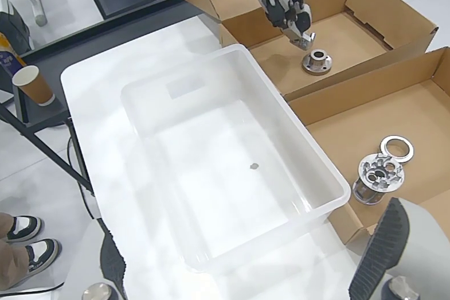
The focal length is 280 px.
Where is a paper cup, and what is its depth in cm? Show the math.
Location: (28, 77)
Opposite edges: (21, 68), (43, 105)
Span in pixels = √((43 - 21)² + (105 - 68)²) = 43 px
True span ≈ 14.6 cm
Distance from the camera = focal length · true span / span in pixels = 280 · 14.6 / 43 = 95.1 cm
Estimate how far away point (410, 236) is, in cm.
8.0
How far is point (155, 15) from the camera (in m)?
1.13
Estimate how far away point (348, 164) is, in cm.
42.7
